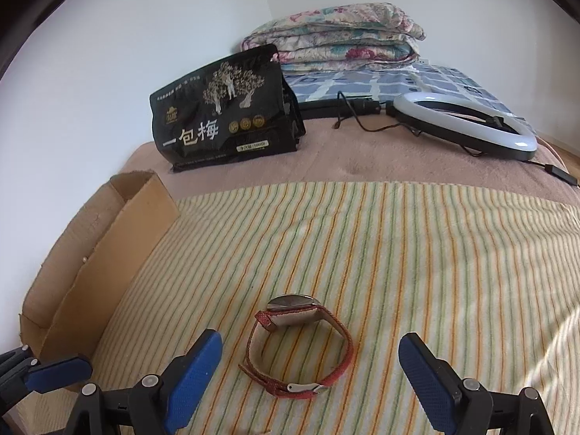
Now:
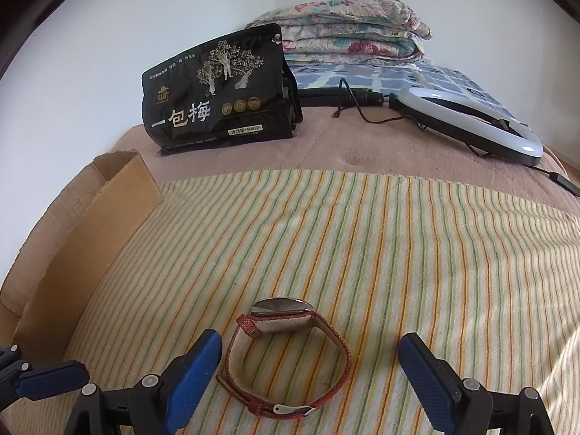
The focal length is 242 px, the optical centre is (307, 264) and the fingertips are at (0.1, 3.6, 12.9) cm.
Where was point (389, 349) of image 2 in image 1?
[387, 336]
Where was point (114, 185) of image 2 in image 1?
[134, 203]
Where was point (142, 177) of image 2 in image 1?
[159, 195]
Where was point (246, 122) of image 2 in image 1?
[253, 138]
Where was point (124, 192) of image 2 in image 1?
[144, 209]
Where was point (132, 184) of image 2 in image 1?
[151, 201]
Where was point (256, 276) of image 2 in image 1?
[270, 279]
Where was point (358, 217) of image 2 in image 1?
[357, 223]
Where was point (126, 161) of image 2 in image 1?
[144, 181]
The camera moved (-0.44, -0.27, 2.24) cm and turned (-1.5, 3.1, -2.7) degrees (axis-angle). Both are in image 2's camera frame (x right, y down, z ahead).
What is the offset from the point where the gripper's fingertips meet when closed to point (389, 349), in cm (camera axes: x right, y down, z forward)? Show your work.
Same point in image 1: (387, 336)
Lens distortion: small
Without the rotation = (387, 336) rotated by (1.5, -3.1, 2.7) degrees = (369, 331)
Shift in x = 369 - 389 = -20 px
Pixels from centre = 369 - 307 = 62 px
Depth = (focal length * move right - pixels from centre * move ahead) / shift = (242 * (-0.44) - 62 * 2.24) / (-20) = (-106.48 - 138.88) / (-20) = -245.36 / (-20) = 12.3 cm
Right of the camera: about 4.5 cm
Down from the camera: about 4.6 cm
From the fingertips = (right, down, depth) - fingertips = (4.5, 4.6, 12.3) - (0.1, 3.6, 12.9) = (4.4, 1.0, -0.6) cm
Between the fingers? maybe
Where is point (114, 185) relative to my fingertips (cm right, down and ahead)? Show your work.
Same point in image 1: (134, 203)
Lens distortion: too large to triangulate
Depth: about 15.5 cm
Right of the camera: about -17.2 cm
Down from the camera: about -7.0 cm
From the fingertips = (right, down, depth) - fingertips = (-17.2, -7.0, 15.5) - (0.1, 3.6, 12.9) = (-17.3, -10.6, 2.6) cm
Between the fingers? no
